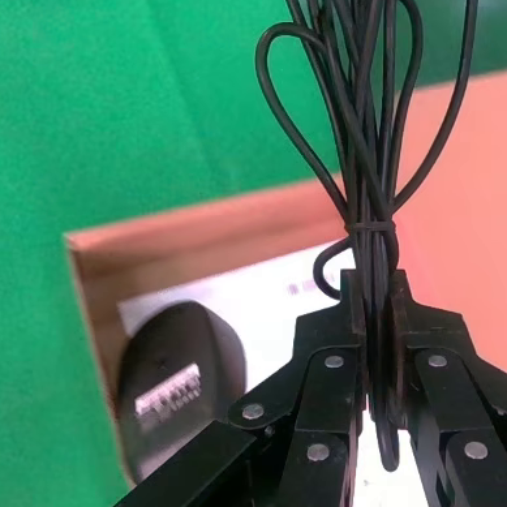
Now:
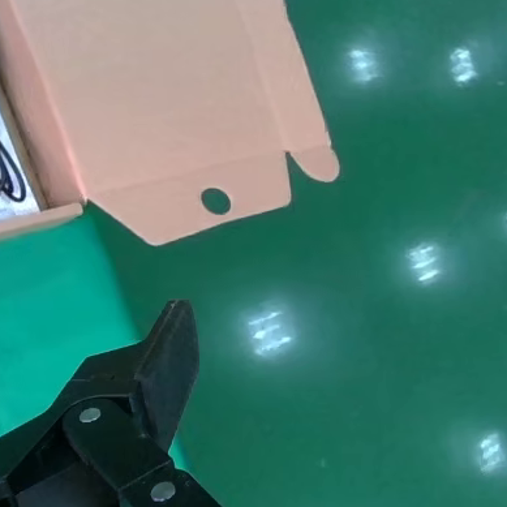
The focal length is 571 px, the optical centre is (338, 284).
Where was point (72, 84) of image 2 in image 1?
out of view
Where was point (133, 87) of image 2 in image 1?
out of view
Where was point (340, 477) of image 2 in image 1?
out of view
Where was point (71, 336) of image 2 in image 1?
out of view
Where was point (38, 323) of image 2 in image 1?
out of view
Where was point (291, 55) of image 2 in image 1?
out of view
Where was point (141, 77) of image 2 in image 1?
out of view
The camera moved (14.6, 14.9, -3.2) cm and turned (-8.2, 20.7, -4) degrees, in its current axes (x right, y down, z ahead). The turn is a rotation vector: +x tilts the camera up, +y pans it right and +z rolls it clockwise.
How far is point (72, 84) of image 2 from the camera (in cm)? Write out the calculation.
Same point in image 1: out of view, so can't triangulate
Depth ~ 35.1 cm
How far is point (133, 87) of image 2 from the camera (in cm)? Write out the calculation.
Same point in image 1: out of view, so can't triangulate
Depth ~ 37.9 cm
